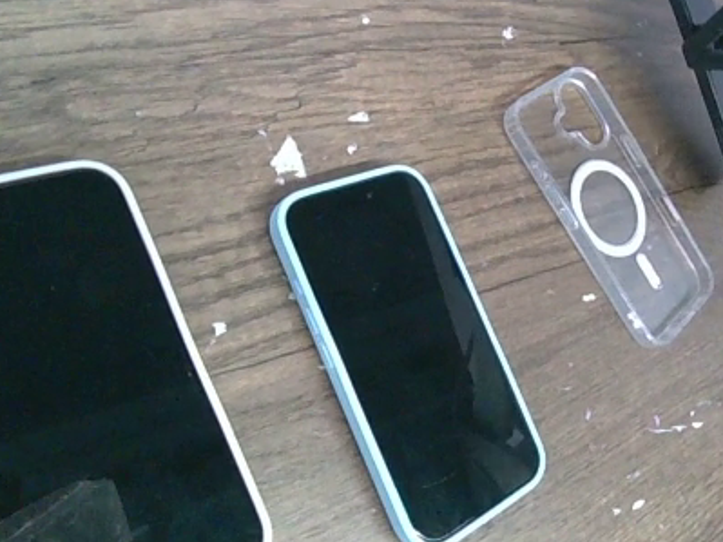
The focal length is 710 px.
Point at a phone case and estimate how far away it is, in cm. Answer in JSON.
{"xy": [607, 196], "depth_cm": 39.8}
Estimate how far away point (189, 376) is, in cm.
24.0
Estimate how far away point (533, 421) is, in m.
0.328
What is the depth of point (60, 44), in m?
0.259
